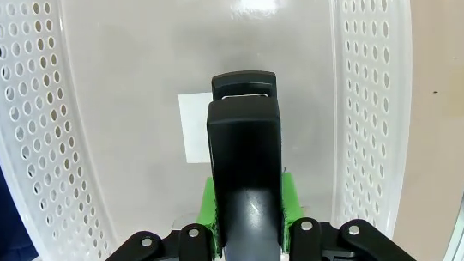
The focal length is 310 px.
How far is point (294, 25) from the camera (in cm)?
19.8
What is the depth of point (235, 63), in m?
0.207
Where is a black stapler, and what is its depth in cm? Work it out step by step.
Position in the image: (245, 185)
Edge pixels: (214, 183), (282, 177)
Size in the image = √((282 - 214)² + (183 - 177)²) = 68 px
Physical size ≈ 2.8 cm
Depth = focal length · physical size / size in the image = 310 · 2.8 / 68 = 12.8 cm
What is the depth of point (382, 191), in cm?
15.0
